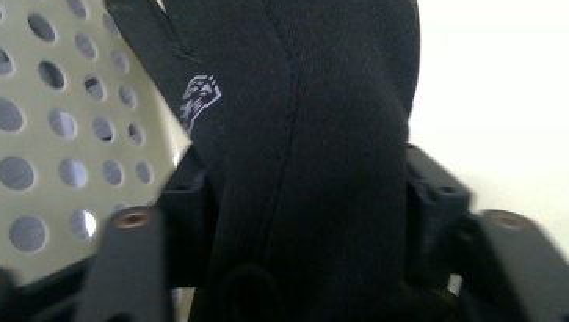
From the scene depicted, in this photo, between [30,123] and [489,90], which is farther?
[489,90]

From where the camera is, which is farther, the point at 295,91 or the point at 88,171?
the point at 88,171

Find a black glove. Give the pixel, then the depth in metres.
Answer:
(300, 140), 0.082 metres

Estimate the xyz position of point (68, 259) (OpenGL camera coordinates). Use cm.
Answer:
(-5.9, -2.7, -9.0)

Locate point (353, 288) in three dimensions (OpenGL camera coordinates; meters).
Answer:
(0.016, -0.030, -0.079)

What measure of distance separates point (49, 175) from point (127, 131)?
0.038 metres

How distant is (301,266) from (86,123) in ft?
0.274

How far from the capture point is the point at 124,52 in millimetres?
139

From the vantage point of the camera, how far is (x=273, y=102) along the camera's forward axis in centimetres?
8.5

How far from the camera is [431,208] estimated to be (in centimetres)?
7.7

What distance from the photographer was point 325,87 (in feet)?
0.277

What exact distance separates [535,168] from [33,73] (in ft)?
0.513

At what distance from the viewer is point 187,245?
0.080 m

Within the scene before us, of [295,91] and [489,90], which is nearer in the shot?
[295,91]

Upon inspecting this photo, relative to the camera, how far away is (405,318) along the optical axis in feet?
0.260

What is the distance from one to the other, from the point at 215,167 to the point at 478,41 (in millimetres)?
98

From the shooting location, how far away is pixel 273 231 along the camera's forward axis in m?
0.078

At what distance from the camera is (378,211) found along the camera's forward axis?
80 millimetres
